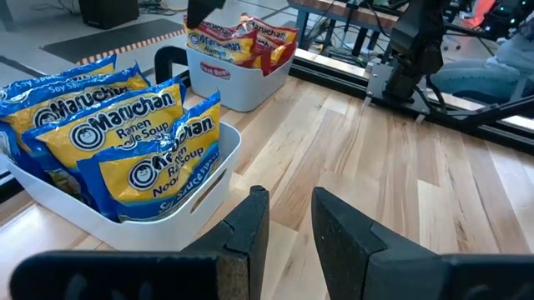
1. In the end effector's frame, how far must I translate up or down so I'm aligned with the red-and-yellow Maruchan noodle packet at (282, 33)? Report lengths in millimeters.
Shift 91mm up.
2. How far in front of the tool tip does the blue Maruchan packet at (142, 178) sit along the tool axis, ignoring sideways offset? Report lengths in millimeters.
81mm from the fingertips.
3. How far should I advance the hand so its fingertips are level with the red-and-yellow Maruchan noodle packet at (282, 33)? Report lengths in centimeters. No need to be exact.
Close to 44cm.
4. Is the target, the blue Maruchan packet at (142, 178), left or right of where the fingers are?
My answer: left.
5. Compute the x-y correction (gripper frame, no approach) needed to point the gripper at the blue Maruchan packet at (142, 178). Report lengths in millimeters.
Go 102mm left and 29mm down.
